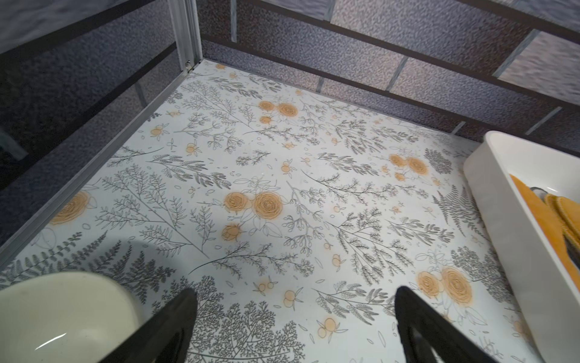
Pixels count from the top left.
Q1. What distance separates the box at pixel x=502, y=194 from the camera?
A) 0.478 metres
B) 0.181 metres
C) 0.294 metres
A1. C

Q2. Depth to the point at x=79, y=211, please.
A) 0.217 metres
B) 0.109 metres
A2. A

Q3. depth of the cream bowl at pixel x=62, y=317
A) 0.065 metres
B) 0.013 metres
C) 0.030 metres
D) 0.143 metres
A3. D

